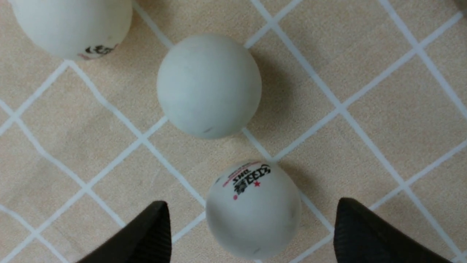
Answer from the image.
The printed ball at (253, 204) sits 12 cm from the camera.
The width across the printed ball at (253, 204) works out to 4 cm.
